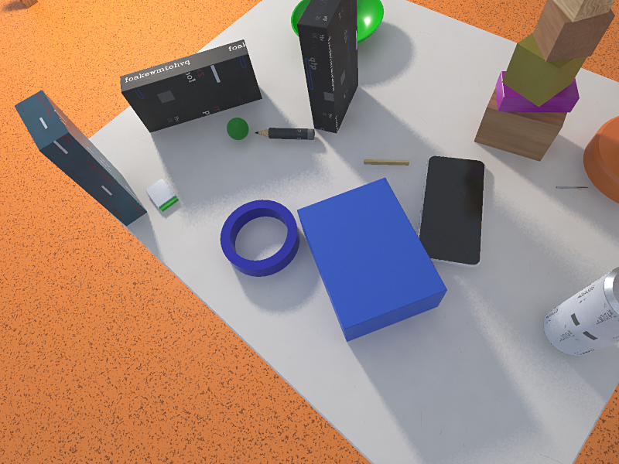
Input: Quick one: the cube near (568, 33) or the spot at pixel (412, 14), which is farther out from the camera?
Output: The spot at pixel (412, 14).
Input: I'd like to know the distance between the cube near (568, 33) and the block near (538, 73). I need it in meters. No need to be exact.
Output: 0.05 meters.
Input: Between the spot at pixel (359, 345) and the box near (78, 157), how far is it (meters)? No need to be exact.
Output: 0.39 meters.
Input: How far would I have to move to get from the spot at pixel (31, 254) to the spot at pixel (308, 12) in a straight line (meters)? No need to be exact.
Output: 1.44 meters.
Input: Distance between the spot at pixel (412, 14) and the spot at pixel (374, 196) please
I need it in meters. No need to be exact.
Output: 0.43 meters.
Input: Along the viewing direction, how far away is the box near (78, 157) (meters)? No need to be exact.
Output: 0.45 meters.
